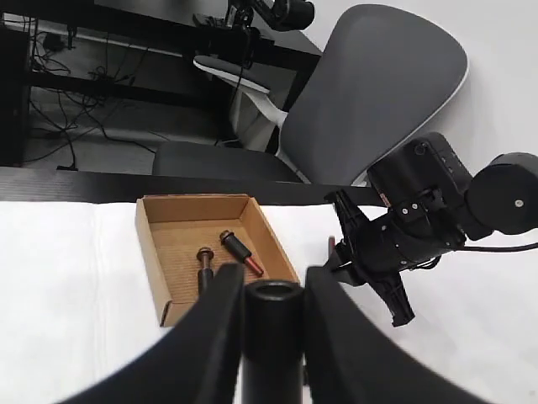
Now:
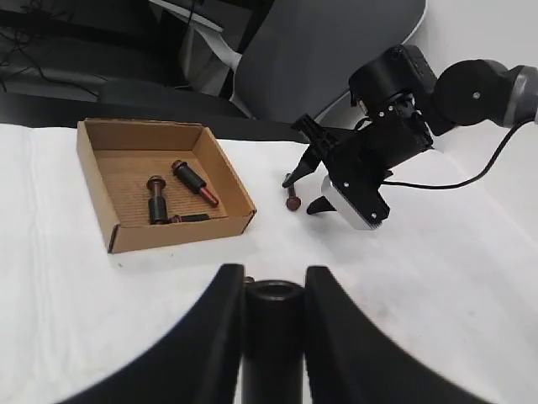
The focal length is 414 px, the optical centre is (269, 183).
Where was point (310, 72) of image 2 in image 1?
[353, 130]
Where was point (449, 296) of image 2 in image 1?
[505, 372]
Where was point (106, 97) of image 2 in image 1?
[162, 159]
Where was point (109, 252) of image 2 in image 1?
[161, 325]
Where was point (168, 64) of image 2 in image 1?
[218, 119]
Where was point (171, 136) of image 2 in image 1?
[220, 207]
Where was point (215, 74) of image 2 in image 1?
[262, 129]
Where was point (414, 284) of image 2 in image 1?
[467, 359]
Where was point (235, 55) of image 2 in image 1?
[281, 113]
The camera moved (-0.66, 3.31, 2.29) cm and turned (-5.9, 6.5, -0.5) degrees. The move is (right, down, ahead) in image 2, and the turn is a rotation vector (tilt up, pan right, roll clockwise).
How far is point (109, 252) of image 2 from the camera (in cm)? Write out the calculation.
Match in image 1: (161, 325)
Lens distortion: small
Without the rotation = (161, 325) rotated by (5.9, -6.5, 0.5) degrees = (112, 282)
Parallax in y = 282 - 252 = 30 px
Pixels from centre = 282 - 183 = 99 px
Depth = (focal length * move down - pixels from centre * move ahead) / parallax = (414 * 3.31 - 99 * 2.29) / 30 = (1370.34 - 226.71) / 30 = 1143.63 / 30 = 38.1 cm
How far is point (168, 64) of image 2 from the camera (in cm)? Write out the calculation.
Match in image 1: (218, 119)
Lens distortion: small
Without the rotation = (218, 119) rotated by (5.9, -6.5, 0.5) degrees = (168, 72)
Parallax in y = 72 - 64 = 8 px, too small to triangulate
Depth ≈ 216.3 cm
